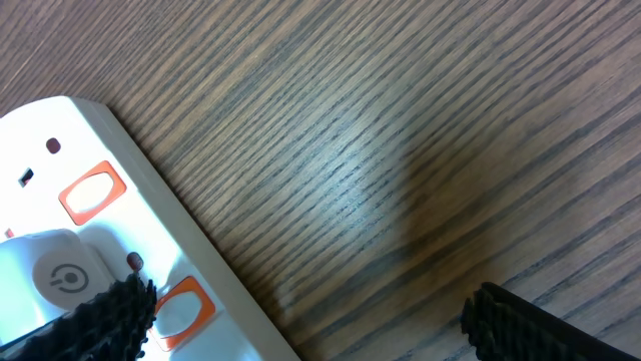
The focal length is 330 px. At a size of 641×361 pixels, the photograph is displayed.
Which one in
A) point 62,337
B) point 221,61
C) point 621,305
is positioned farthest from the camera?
point 221,61

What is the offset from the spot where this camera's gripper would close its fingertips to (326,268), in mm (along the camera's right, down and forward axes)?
(3, -2, 24)

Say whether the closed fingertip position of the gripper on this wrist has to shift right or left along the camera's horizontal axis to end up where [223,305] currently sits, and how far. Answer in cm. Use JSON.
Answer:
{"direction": "left", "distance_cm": 3.1}

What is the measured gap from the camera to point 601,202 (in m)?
0.100

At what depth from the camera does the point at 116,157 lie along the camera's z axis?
0.122 metres

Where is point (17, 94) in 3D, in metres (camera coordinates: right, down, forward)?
(-0.145, -0.041, 0.156)

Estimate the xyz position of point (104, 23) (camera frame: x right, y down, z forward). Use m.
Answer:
(-0.094, -0.069, 0.142)

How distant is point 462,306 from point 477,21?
0.311 feet

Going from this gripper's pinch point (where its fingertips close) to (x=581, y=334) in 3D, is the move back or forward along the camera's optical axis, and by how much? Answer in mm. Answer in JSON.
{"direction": "back", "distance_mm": 30}

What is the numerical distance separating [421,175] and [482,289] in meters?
0.039

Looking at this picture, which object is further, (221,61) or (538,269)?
(221,61)

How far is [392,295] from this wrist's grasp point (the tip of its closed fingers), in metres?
0.033

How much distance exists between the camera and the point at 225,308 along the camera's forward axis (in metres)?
0.109

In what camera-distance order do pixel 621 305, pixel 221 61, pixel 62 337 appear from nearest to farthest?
pixel 62 337
pixel 621 305
pixel 221 61

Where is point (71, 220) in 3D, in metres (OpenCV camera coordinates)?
(-0.089, 0.015, 0.117)

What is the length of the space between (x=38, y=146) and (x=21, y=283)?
62 millimetres

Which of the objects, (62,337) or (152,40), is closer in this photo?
(62,337)

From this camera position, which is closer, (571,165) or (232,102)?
(571,165)

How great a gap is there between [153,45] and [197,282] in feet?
0.324

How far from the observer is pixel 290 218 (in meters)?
0.122

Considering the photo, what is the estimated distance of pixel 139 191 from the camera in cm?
11.8

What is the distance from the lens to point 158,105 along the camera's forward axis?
0.136 meters

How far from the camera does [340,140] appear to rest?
4.63 inches

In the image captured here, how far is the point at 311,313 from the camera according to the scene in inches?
4.72

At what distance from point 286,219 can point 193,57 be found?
0.248 ft

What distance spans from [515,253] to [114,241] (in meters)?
0.136

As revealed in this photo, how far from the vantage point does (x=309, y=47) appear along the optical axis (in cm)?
12.0
